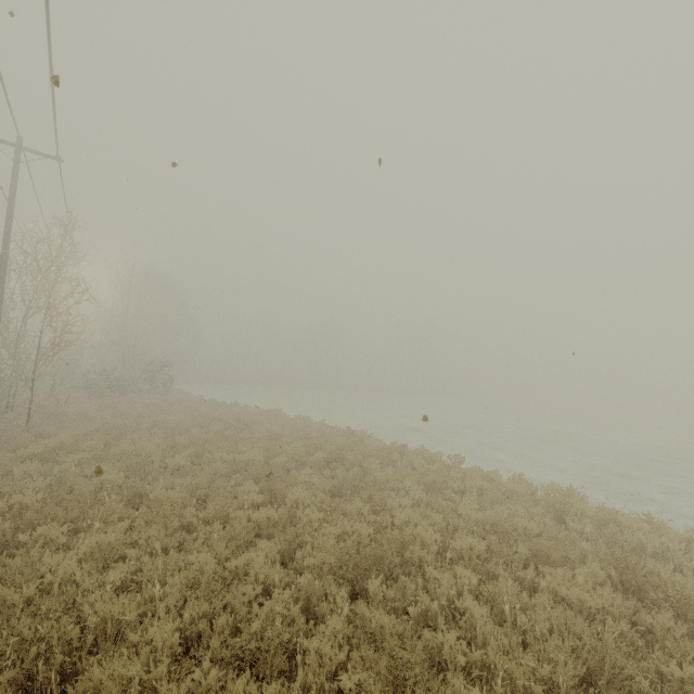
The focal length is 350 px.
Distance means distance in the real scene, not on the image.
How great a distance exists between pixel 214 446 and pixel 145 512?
6.33 metres

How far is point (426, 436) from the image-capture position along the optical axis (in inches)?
788

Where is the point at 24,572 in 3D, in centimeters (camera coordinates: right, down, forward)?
(-424, 296, 456)

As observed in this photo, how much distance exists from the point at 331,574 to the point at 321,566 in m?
0.23

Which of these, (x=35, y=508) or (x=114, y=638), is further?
(x=35, y=508)

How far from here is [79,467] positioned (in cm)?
908

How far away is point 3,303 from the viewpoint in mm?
15844

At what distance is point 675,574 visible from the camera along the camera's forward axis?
566 cm

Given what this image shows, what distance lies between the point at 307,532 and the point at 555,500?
235 inches

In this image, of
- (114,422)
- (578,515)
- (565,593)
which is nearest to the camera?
(565,593)

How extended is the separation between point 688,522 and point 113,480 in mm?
14755

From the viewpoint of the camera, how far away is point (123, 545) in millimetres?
5637

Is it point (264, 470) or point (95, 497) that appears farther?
point (264, 470)

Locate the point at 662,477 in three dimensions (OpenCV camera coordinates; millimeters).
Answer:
(12475, 5175, 13742)

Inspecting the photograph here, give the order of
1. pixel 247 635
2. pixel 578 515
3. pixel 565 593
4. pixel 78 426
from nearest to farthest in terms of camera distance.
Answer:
1. pixel 247 635
2. pixel 565 593
3. pixel 578 515
4. pixel 78 426

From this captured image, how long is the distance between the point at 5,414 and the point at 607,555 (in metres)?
22.0

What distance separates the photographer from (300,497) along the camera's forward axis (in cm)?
767

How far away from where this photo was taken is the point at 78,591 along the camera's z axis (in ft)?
14.5

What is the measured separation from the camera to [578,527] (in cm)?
752

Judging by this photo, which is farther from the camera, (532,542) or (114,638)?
(532,542)

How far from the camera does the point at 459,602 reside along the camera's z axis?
15.1ft
